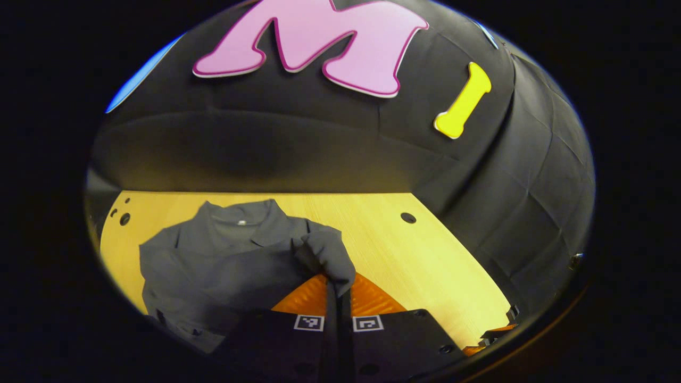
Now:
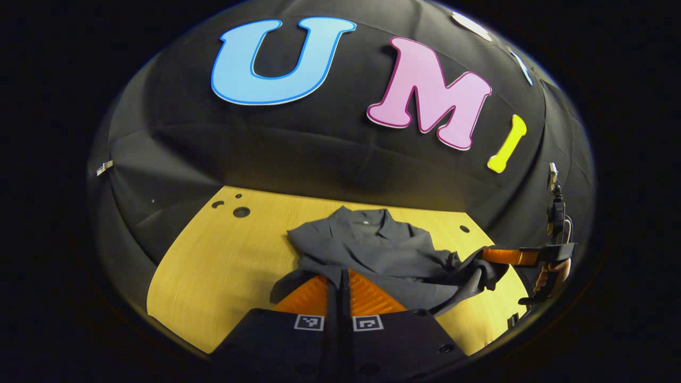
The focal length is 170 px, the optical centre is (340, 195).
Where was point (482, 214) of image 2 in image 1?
[434, 194]
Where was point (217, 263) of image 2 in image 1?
out of view
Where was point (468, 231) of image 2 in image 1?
[413, 220]
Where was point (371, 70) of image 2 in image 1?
out of view
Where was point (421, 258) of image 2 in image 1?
hidden
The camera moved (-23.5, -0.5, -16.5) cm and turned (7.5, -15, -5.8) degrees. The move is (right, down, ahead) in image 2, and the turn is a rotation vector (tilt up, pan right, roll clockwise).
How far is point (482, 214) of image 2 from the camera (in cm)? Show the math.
In image 1: (434, 194)
Lens distortion: too large to triangulate
Depth: about 65.0 cm
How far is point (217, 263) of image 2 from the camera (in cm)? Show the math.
In image 1: out of view, so can't triangulate
Depth: about 28.1 cm
